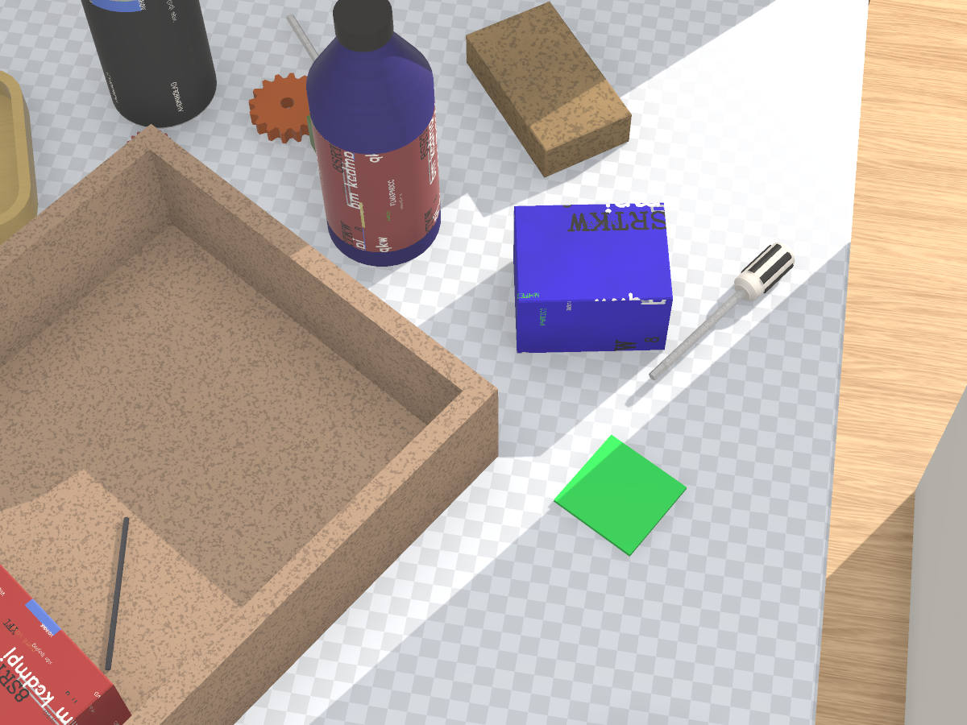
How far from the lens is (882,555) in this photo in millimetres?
1773

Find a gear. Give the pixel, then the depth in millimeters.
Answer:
(281, 108), 1022 millimeters

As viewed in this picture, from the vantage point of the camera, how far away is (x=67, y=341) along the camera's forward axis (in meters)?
0.95

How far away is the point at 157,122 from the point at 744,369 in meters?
0.39

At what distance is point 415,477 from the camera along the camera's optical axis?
828mm

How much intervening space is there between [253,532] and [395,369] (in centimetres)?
11.5

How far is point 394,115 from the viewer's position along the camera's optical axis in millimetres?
865

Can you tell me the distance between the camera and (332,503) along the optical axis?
2.932 ft

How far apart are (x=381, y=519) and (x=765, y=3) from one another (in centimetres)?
46.2

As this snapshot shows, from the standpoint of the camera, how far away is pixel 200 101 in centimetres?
102.0

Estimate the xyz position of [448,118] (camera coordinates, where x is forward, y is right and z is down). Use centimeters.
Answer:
(103.0, -2.2, -15.1)

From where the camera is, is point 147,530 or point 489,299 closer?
point 147,530

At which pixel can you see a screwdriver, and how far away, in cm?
[745,289], 94.7 cm

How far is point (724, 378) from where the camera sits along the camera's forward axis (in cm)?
93.4

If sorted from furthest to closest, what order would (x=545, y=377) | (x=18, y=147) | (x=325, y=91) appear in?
(x=18, y=147) > (x=545, y=377) > (x=325, y=91)

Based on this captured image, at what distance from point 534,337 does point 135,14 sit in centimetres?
28.9

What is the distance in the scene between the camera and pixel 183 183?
0.93m

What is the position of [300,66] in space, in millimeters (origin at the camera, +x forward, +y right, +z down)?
(1052, -116, -188)

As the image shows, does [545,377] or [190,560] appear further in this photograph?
[545,377]
